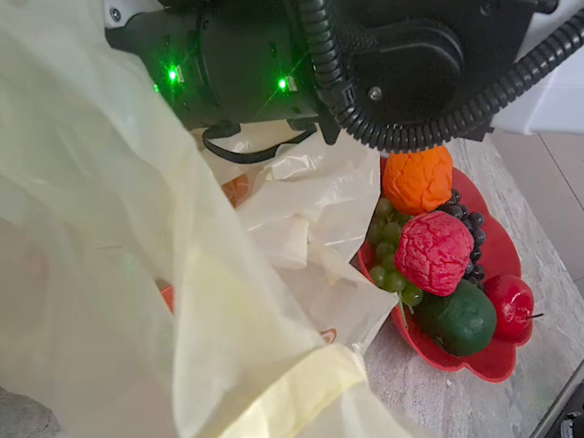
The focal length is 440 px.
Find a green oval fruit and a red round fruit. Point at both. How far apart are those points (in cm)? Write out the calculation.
Green oval fruit: pixel (457, 318), depth ≈ 40.2 cm
Red round fruit: pixel (510, 305), depth ≈ 45.6 cm
Gap across the image ≈ 6.8 cm
Depth gap = 45.6 - 40.2 = 5.4 cm
Distance = sqrt(gap across the image^2 + depth gap^2) = sqrt(6.8^2 + 5.4^2) = 8.7 cm
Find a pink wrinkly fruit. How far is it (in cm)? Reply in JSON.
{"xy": [435, 253], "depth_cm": 38.1}
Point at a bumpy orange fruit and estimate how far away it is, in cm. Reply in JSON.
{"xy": [418, 181], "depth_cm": 41.9}
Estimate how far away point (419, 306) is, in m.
0.424
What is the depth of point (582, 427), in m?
0.500
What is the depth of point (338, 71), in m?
0.188
